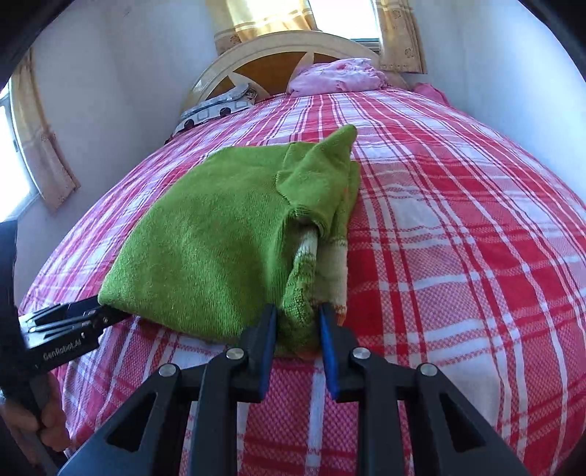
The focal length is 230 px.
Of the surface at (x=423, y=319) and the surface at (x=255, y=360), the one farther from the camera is the surface at (x=423, y=319).
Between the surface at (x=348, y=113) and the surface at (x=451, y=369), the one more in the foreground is the surface at (x=451, y=369).
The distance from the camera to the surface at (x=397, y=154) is 0.280 m.
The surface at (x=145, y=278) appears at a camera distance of 0.136 m.
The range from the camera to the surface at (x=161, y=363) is 0.126 m.
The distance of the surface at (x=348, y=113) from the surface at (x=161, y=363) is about 0.640 m.
